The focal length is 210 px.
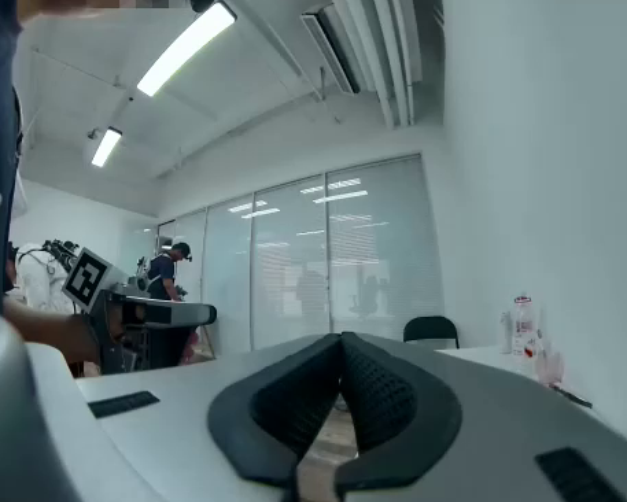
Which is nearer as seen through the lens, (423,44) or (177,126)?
(423,44)

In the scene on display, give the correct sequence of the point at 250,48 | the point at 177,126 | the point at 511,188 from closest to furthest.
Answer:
1. the point at 511,188
2. the point at 250,48
3. the point at 177,126

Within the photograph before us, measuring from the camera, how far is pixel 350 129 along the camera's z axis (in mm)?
2238

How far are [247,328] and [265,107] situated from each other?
297.3cm

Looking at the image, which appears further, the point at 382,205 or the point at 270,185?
the point at 270,185

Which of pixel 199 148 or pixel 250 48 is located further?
pixel 199 148

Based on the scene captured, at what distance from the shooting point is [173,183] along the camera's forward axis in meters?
4.164

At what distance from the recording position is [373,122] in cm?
210.2

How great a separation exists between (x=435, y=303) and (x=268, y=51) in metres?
3.084

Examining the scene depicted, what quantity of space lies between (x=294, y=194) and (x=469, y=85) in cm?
211.9

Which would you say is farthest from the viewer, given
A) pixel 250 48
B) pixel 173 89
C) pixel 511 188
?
pixel 173 89

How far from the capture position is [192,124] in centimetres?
274.7

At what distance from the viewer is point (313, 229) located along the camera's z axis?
2350 millimetres

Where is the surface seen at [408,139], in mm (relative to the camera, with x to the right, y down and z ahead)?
(1006, -1209, 1894)

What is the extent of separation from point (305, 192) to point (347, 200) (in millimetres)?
576

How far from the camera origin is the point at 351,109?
2252mm

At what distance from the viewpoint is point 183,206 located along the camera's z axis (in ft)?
12.361

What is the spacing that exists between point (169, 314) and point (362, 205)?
6.835 feet

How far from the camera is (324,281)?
2.218 meters

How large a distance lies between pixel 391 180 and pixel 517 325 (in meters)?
1.732

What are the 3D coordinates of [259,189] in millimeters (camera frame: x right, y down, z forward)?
(-759, -838, 2804)

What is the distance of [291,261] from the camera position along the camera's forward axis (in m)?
2.447

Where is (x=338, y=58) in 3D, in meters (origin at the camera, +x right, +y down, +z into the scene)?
(0.156, -1.597, 1.300)
